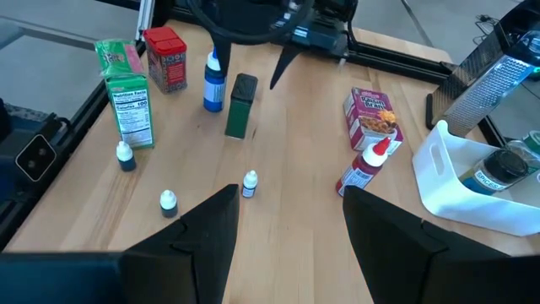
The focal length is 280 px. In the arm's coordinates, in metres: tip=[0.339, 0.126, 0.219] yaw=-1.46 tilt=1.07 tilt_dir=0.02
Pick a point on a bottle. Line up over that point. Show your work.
Bottle: at (213, 83)
Spot straight below the gripper: below the image
Gap right in the image ≈ -0.066 m
Gap up in the image ≈ 0.285 m
Image right, in the arm's axes = (cos(yaw), sin(yaw)) = (cos(-1.46), sin(-1.46)) = (0.111, -0.994)
Image up, in the arm's axes = (-sin(yaw), cos(yaw)) = (0.994, 0.111)
Move = gap right × image right + gap up × image up = -0.066 × (0.111, -0.994) + 0.285 × (0.994, 0.111) = (0.276, 0.097) m
New position = tip + move = (0.339, 0.126) + (0.276, 0.097) = (0.615, 0.223) m
Length of the move = √(0.276² + 0.097²) = 0.293 m
Lined up before moving (within 0.02 m)? 0.293 ≥ 0.02, so no
